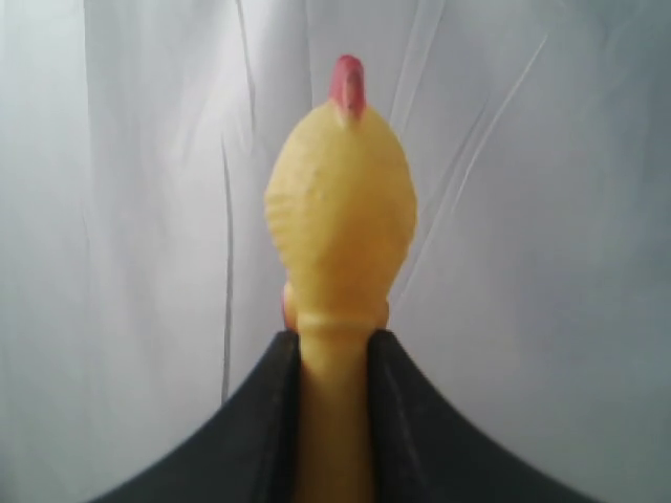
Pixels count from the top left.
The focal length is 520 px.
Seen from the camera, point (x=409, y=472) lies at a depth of 6.6 cm.
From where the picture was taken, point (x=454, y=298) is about 42.1 cm away.
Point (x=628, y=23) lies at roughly 38.2 cm from the camera.
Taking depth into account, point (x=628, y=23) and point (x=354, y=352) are 39.2 cm apart.
